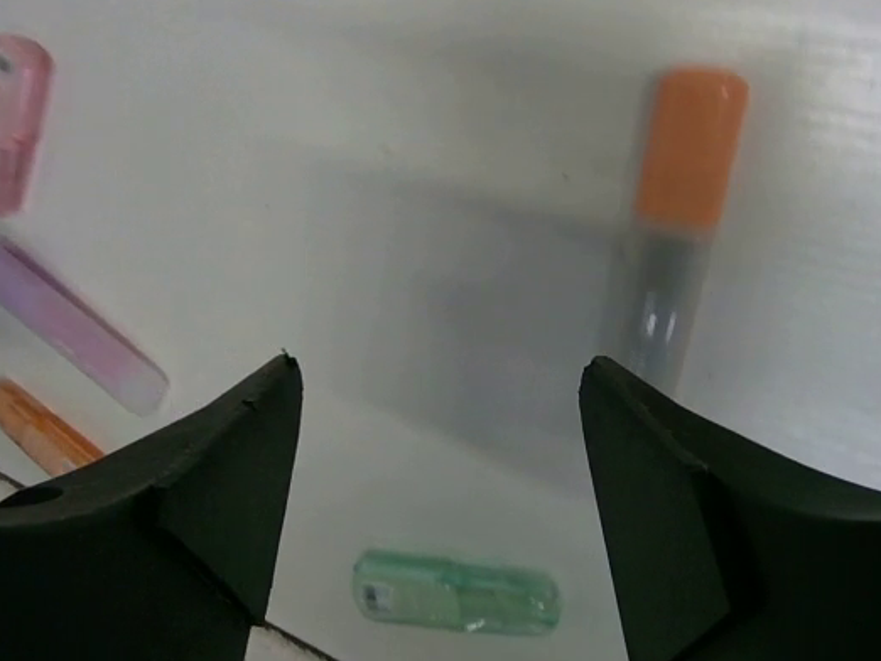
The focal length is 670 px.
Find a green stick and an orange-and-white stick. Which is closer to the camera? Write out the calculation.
Green stick: at (456, 594), depth ≈ 25.1 cm
Orange-and-white stick: at (677, 221), depth ≈ 18.7 cm
Depths: 18.7 < 25.1
Answer: orange-and-white stick
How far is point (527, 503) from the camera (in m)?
0.240
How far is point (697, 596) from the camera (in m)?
0.080
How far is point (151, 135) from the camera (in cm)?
27.1
